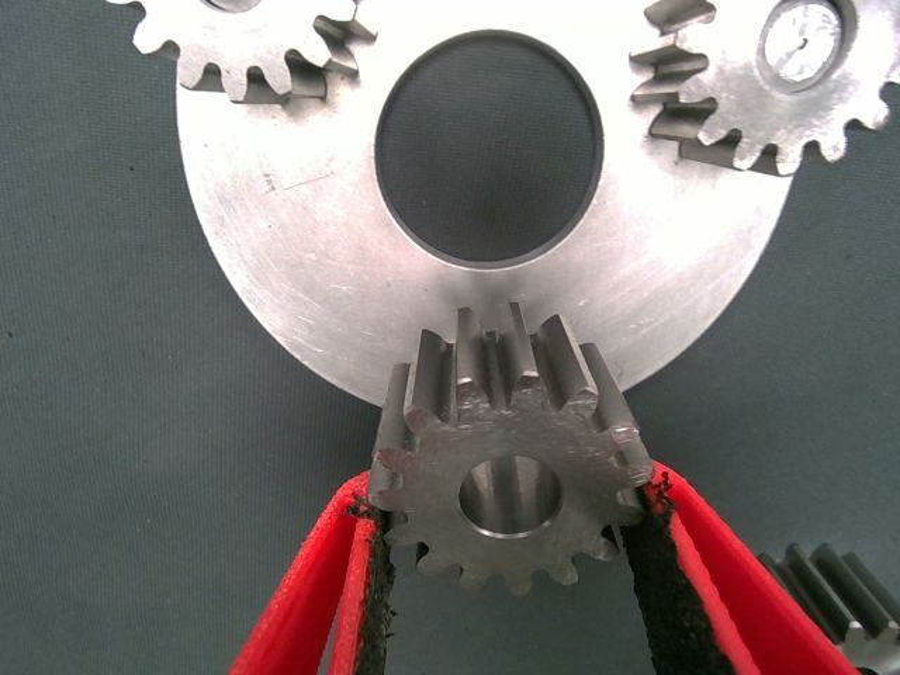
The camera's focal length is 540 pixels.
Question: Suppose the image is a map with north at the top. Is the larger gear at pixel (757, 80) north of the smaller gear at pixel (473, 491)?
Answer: yes

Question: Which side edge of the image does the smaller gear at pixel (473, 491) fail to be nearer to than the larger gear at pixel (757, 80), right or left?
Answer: right

